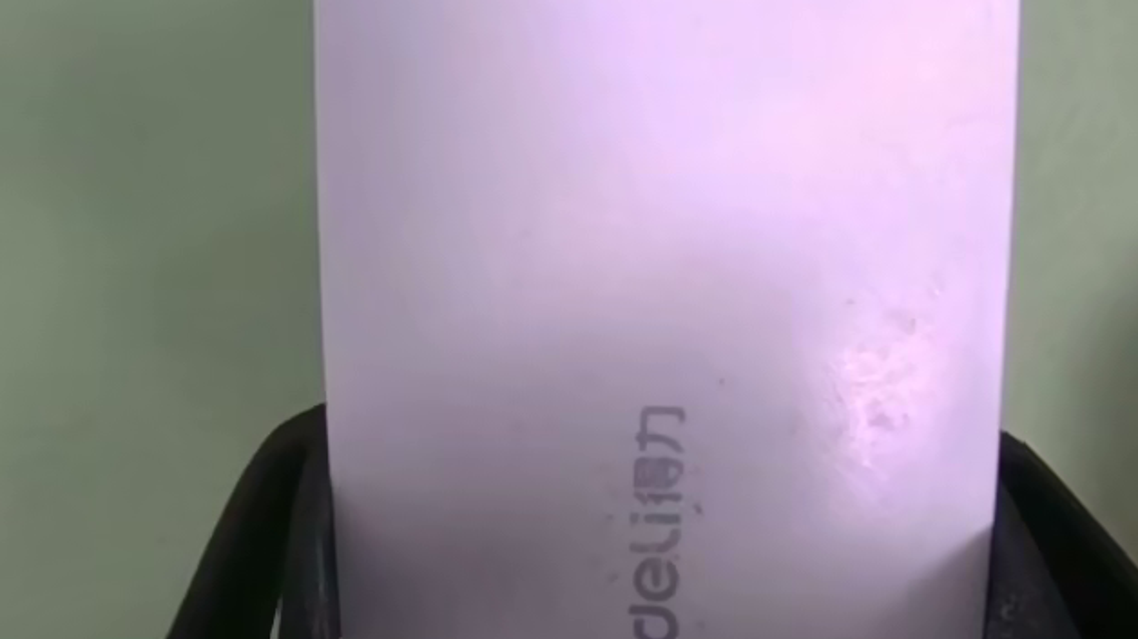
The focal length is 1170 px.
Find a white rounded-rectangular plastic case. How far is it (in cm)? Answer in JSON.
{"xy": [669, 22], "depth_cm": 10.8}
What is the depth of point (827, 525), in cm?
11.7
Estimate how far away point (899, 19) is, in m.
0.11
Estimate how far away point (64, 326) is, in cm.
19.0
